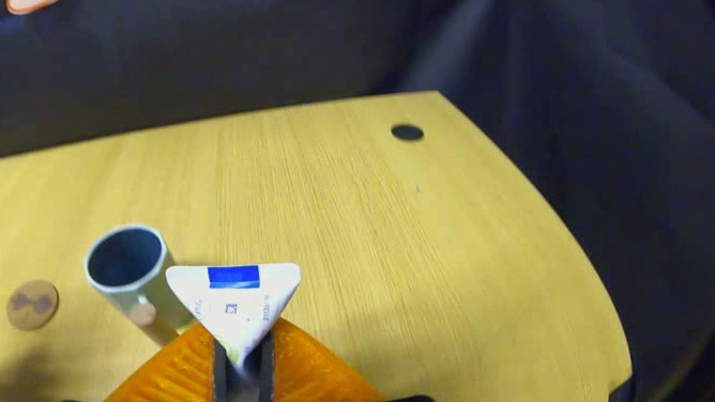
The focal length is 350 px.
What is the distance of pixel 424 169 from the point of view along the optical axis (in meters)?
0.505

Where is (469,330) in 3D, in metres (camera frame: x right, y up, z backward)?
(0.122, -0.144, -0.312)

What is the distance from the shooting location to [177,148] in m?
0.522

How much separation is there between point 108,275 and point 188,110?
1.384 feet

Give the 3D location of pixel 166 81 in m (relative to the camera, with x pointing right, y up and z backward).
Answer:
(-0.319, 0.237, -0.494)

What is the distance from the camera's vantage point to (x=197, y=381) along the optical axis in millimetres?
84

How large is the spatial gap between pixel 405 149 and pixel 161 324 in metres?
0.446

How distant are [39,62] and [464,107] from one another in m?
0.888

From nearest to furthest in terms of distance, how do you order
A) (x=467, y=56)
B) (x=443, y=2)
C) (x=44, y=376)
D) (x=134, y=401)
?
(x=134, y=401) < (x=44, y=376) < (x=443, y=2) < (x=467, y=56)

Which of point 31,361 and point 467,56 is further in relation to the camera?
point 467,56

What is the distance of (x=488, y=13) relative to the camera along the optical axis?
599 millimetres

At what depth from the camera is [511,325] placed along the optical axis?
315mm

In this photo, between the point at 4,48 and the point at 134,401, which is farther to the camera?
the point at 4,48

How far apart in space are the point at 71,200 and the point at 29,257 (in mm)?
135

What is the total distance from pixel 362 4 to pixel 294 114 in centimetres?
26.8

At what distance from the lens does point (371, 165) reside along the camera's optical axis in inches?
20.01

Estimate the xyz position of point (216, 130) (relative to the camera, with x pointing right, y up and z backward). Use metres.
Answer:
(-0.248, 0.143, -0.567)

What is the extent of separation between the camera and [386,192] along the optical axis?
462mm

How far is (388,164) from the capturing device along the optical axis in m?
0.512

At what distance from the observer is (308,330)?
30.6 cm

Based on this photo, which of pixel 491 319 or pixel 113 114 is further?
pixel 113 114

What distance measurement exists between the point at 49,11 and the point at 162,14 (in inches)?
7.86

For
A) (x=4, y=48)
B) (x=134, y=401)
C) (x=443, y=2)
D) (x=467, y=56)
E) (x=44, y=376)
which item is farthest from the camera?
(x=467, y=56)
